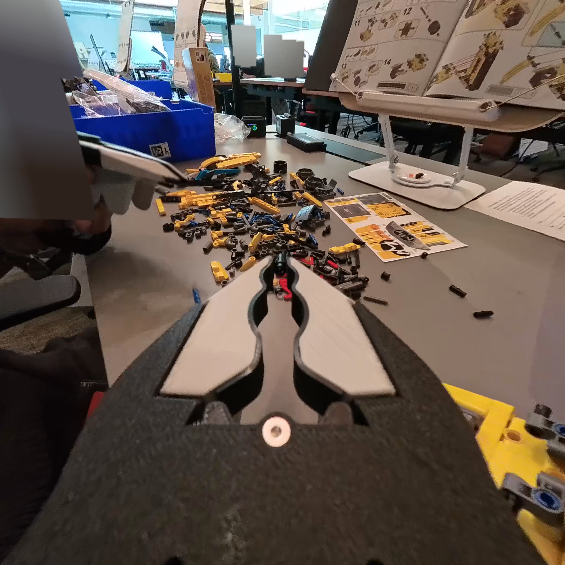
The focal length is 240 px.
Measure the straight-line distance from the point at 488,192 to the white stand located at 428,189. Answer in centimetres. Answer in JSON.

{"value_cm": 11.7}

Give the 3D distance separating the sticker sheet located at 394,226 and the yellow model located at 504,443. Answer in centimetres. Answer in JSON.

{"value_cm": 30.0}

Quick one: depth of the yellow model located at 504,443? Answer in centimetres. Answer in JSON.

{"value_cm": 11.3}

